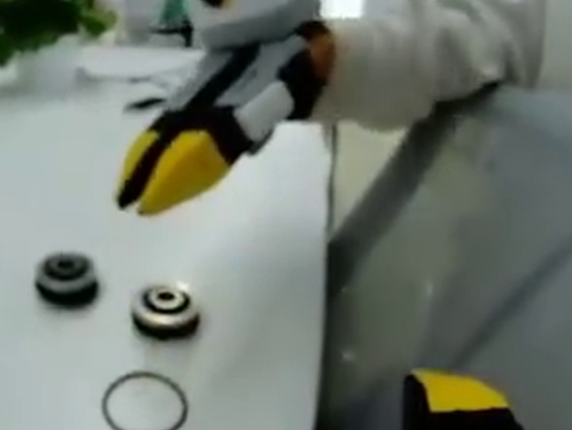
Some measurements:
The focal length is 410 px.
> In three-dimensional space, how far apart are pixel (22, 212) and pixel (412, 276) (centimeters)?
33.2 centimeters or so.
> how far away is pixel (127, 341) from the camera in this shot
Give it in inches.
That's 8.9 inches.
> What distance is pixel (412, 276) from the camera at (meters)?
Depth: 0.284 meters.
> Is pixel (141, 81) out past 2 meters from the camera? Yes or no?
no
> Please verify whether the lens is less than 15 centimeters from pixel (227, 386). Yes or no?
no
